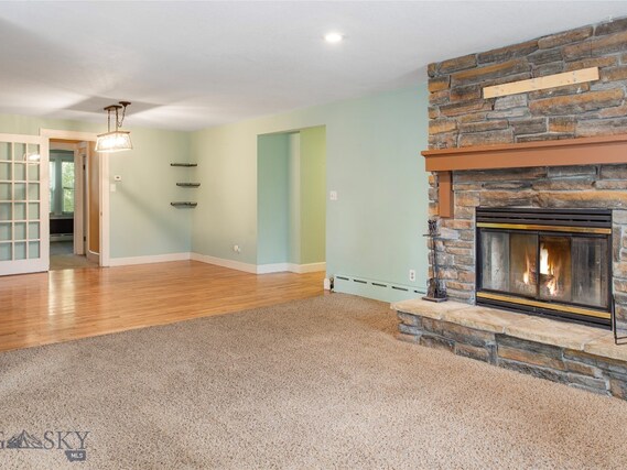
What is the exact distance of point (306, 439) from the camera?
240 cm

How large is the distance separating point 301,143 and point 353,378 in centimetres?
502

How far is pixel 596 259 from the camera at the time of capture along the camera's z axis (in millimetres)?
3471

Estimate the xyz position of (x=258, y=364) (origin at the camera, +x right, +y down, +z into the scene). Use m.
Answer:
(-0.38, 0.90, 3.49)

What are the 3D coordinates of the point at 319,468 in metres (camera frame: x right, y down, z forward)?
(0.02, 0.99, 2.14)

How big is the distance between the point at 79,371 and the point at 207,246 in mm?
5497

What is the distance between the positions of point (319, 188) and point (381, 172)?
2.46 meters

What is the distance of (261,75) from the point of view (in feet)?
15.9

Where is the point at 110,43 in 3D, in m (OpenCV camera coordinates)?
(-1.56, -1.48, 3.88)

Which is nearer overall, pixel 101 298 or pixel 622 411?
pixel 622 411

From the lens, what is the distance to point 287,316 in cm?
490

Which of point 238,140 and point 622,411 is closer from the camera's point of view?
point 622,411

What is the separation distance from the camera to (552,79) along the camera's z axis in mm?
3583

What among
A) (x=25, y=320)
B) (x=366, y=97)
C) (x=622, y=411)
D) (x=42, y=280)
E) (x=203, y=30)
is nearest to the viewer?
(x=622, y=411)

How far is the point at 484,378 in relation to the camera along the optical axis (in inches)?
129

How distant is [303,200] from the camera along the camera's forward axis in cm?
778

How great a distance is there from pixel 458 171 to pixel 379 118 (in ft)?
5.37

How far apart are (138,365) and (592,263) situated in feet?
10.5

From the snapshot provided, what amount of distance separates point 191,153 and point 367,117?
434cm

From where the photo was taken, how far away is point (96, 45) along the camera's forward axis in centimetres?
393

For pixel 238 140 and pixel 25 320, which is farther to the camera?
pixel 238 140

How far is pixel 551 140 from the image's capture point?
3528 mm

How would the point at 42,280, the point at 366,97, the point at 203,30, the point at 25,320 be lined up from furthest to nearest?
the point at 42,280 → the point at 366,97 → the point at 25,320 → the point at 203,30
